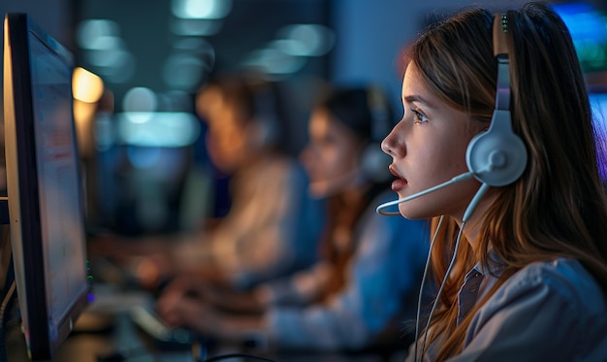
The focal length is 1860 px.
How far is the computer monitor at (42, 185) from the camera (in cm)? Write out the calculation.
Opposite edges: (24, 13), (48, 359)
Physical size ≈ 34.7 cm
Size in the image = sqrt((48 - 24)^2 + (359 - 13)^2) = 347 px
Distance from the camera = focal length * physical size / size in the image = 1860 * 34.7 / 347 = 186.0 cm
